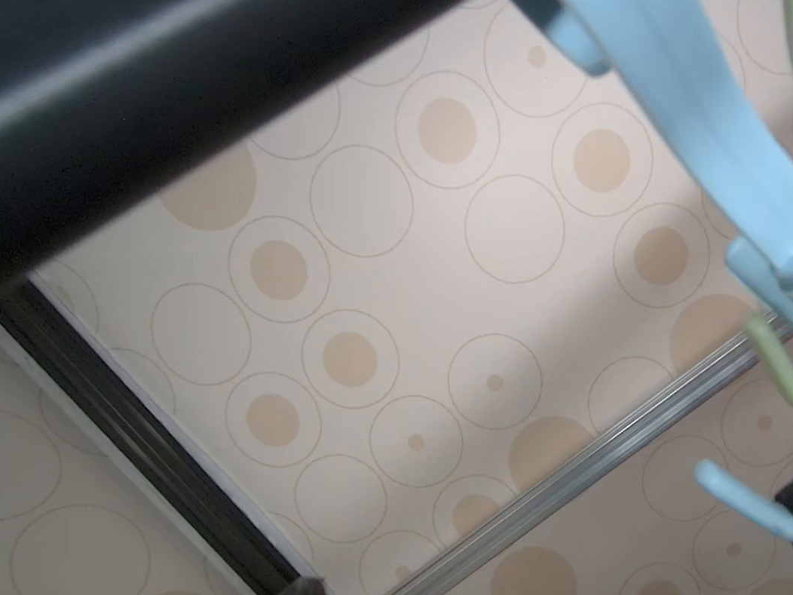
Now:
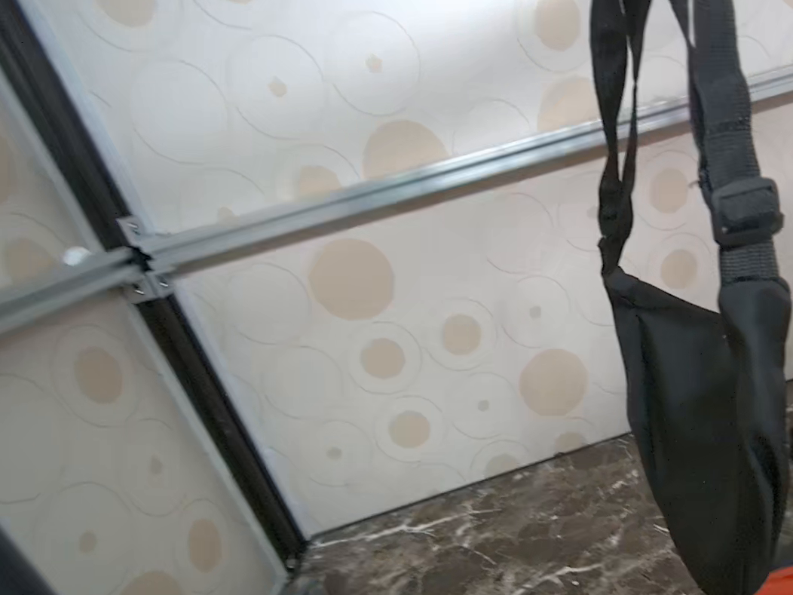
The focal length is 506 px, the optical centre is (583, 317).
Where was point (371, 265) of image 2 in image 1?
[547, 567]
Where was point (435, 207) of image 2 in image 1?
[592, 487]
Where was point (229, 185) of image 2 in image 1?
[399, 545]
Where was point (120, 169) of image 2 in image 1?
[307, 567]
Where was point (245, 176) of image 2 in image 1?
[410, 531]
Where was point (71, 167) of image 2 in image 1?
[270, 592]
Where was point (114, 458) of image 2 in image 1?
out of view
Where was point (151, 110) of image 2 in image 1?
[318, 507]
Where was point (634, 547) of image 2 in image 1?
out of view
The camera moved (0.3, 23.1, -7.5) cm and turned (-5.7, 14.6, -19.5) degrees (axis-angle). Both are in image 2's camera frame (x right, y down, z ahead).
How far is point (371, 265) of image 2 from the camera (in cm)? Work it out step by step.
Same point in image 1: (547, 567)
Lens distortion: small, but non-square pixels can throw off triangulation
Depth ≈ 66.8 cm
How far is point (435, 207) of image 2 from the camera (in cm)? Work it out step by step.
Same point in image 1: (592, 487)
Lens distortion: small, but non-square pixels can throw off triangulation
Depth ≈ 66.1 cm
